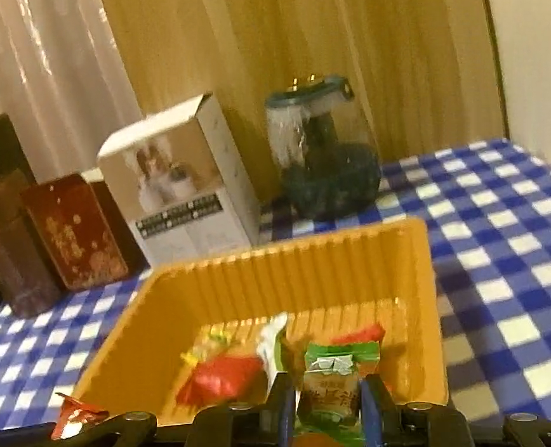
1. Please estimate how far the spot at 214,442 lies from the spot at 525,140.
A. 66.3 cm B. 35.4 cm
A. 66.3 cm
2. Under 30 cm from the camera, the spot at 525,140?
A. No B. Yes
A. No
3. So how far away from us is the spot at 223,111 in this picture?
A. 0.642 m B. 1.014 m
A. 0.642 m
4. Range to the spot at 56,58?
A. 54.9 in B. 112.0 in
A. 54.9 in
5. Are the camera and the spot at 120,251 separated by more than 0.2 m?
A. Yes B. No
A. Yes
